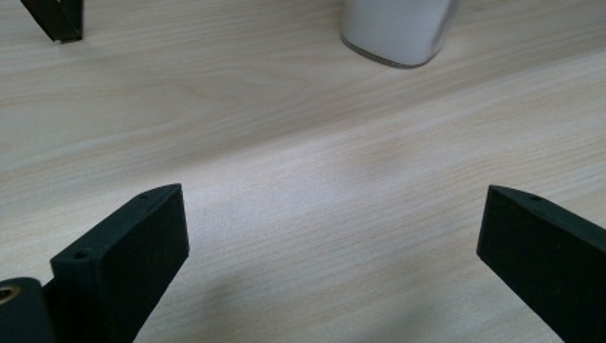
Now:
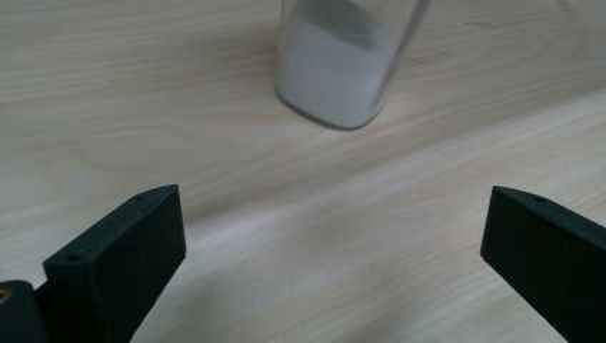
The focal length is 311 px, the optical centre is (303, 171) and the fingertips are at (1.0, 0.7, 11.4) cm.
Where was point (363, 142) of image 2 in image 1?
[423, 78]
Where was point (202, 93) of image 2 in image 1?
[277, 42]
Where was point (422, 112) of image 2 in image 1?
[480, 52]
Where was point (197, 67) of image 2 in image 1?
[272, 21]
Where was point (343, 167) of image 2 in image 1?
[401, 99]
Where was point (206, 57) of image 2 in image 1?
[279, 13]
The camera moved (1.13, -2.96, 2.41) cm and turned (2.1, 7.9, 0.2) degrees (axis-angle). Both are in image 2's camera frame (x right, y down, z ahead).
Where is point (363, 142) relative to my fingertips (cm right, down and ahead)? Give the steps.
In image 1: (423, 78)
Lens distortion: small
Without the rotation = (423, 78) rotated by (-2.1, -7.9, -0.2) degrees = (375, 94)
Disparity in y = 94 - 142 = -48 px
Pixels from centre = 94 - 171 = -77 px
Depth = (focal length * move down - pixels from centre * move ahead) / disparity = (311 * (-2.96) - (-77) * 2.41) / (-48) = (-920.56 - (-185.57)) / (-48) = -734.99 / (-48) = 15.3 cm
Right of the camera = (x - centre x) * depth / focal length = (363 - 303) * 15.3 / 311 = 3.0 cm
Down from the camera = (y - centre y) * depth / focal length = (142 - 171) * 15.3 / 311 = -1.4 cm
Offset = (right, down, depth) - fingertips = (3.0, -1.4, 15.3) - (1.0, 0.7, 11.4) = (2.0, -2.1, 3.9) cm
Would closing now pinch that exact spot? no
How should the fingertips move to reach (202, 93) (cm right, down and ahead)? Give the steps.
In image 1: (277, 42)
Lens distortion: small
Without the rotation = (277, 42) rotated by (-2.1, -7.9, -0.2) degrees = (233, 53)
Disparity in y = 53 - 93 = -40 px
Pixels from centre = 53 - 171 = -118 px
Depth = (focal length * move down - pixels from centre * move ahead) / disparity = (311 * (-2.96) - (-118) * 2.41) / (-40) = (-920.56 - (-284.38)) / (-40) = -636.18 / (-40) = 15.9 cm
Right of the camera = (x - centre x) * depth / focal length = (202 - 303) * 15.9 / 311 = -5.2 cm
Down from the camera = (y - centre y) * depth / focal length = (93 - 171) * 15.9 / 311 = -4.0 cm
Offset = (right, down, depth) - fingertips = (-5.2, -4.0, 15.9) - (1.0, 0.7, 11.4) = (-6.2, -4.7, 4.5) cm
Would closing now pinch that exact spot? no
